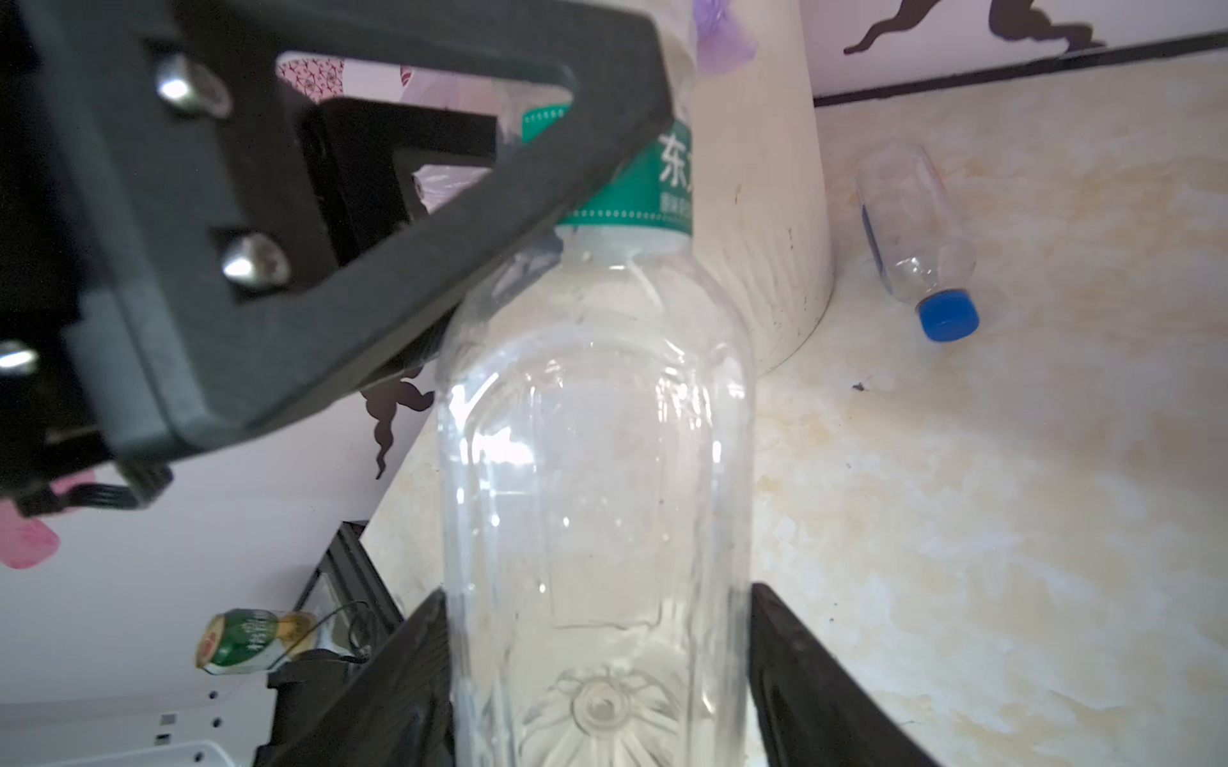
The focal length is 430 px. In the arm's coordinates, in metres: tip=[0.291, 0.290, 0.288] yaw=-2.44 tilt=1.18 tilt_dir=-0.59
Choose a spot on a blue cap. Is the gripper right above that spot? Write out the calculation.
Blue cap: pixel (948, 315)
Spot straight below the gripper: (828, 662)
Gap right in the picture ≈ 0.138 m
Gap up in the picture ≈ 0.176 m
Picture right, in the arm's axes = (cos(yaw), sin(yaw)) = (cos(-2.44), sin(-2.44)) = (-0.764, -0.645)
Picture up, in the arm's axes = (-sin(yaw), cos(yaw)) = (0.645, -0.764)
Move = gap right × picture right + gap up × picture up = 0.138 × (-0.764, -0.645) + 0.176 × (0.645, -0.764) = (0.008, -0.223) m
New position = tip + move = (0.291, 0.290) + (0.008, -0.223) = (0.299, 0.067) m
Distance to move = √(0.008² + (-0.223)²) = 0.223 m
Lined up (within 0.02 m)? 0.223 ≥ 0.02, so no
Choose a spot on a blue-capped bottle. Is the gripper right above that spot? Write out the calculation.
Blue-capped bottle: pixel (914, 227)
Spot straight below the gripper: (828, 662)
Gap right in the picture ≈ 0.145 m
Gap up in the picture ≈ 0.241 m
Picture right, in the arm's axes = (cos(yaw), sin(yaw)) = (cos(-2.44), sin(-2.44)) = (-0.764, -0.645)
Picture up, in the arm's axes = (-sin(yaw), cos(yaw)) = (0.645, -0.764)
Move = gap right × picture right + gap up × picture up = 0.145 × (-0.764, -0.645) + 0.241 × (0.645, -0.764) = (0.045, -0.278) m
New position = tip + move = (0.291, 0.290) + (0.045, -0.278) = (0.336, 0.012) m
Distance to move = √(0.045² + (-0.278)²) = 0.282 m
Lined up (within 0.02 m)? 0.282 ≥ 0.02, so no
